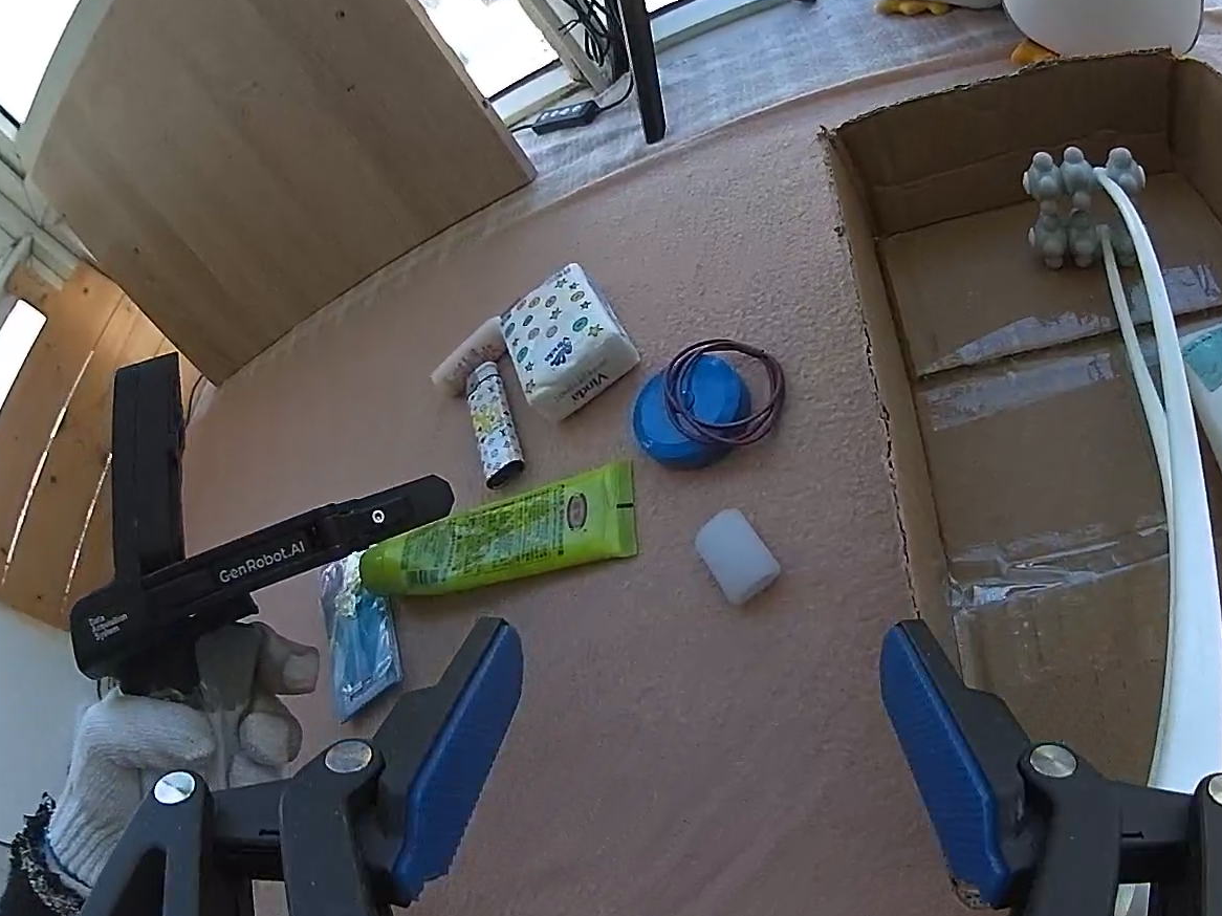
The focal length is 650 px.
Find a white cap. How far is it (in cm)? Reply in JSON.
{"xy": [737, 557], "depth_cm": 22.5}
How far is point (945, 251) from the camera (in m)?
0.248
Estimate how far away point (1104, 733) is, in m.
0.149
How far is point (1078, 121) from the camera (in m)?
0.206
